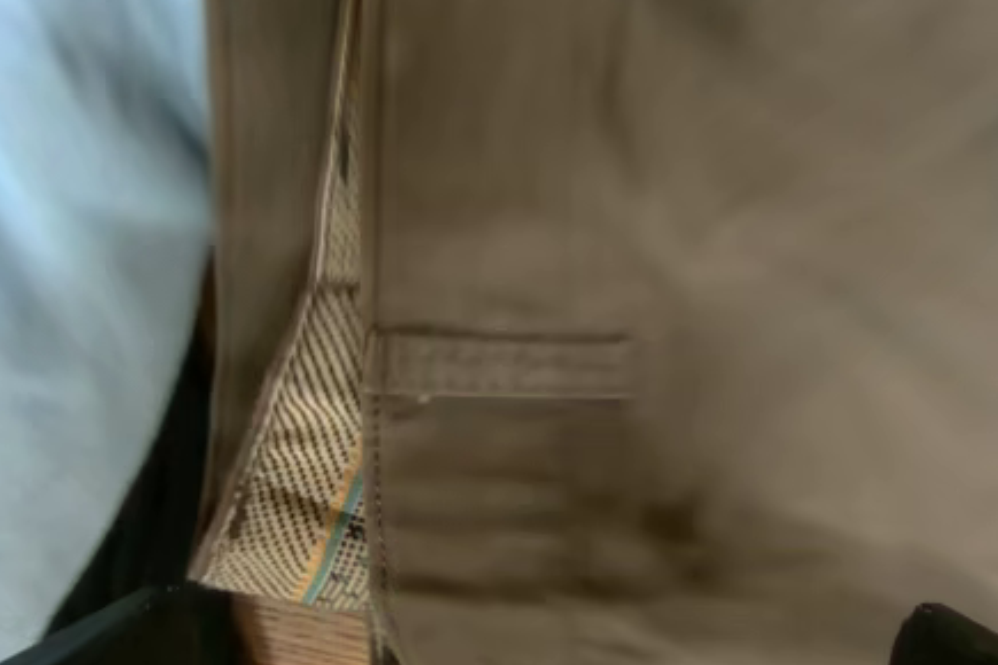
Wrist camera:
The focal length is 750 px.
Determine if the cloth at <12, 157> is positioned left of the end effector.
Yes.
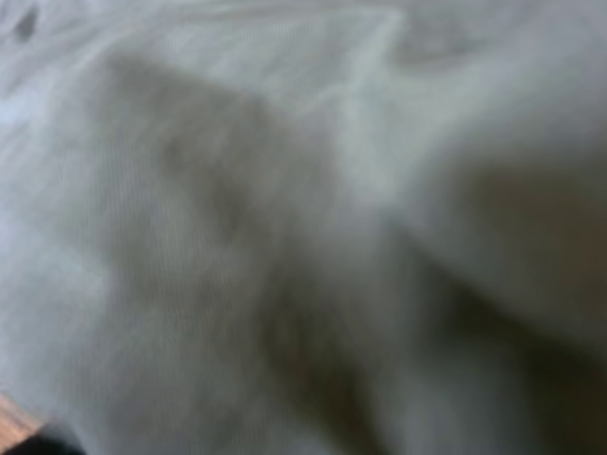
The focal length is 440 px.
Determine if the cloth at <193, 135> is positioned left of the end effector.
Yes.
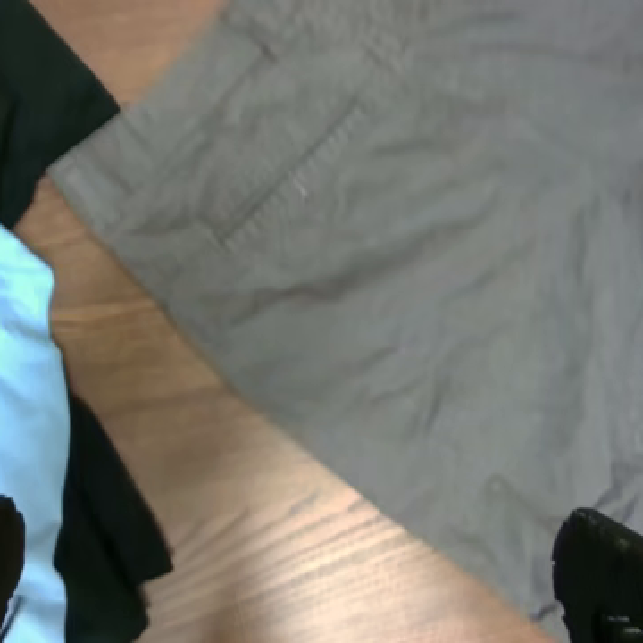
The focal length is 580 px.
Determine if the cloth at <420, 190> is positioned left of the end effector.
No.
